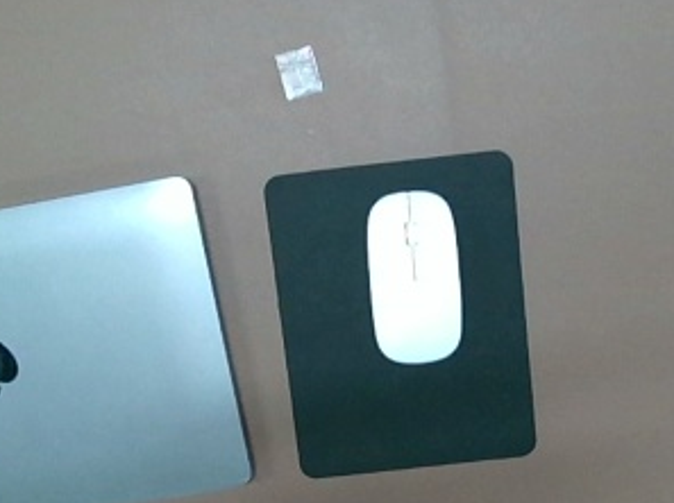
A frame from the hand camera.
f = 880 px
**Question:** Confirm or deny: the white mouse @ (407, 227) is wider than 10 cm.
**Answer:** Nope.

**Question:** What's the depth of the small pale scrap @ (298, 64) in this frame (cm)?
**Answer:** 56.2 cm.

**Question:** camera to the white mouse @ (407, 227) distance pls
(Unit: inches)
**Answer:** 22.8 in.

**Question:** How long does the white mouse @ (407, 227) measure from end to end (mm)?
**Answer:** 114 mm.

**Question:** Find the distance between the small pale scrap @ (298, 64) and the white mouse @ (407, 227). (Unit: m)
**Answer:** 0.126 m.

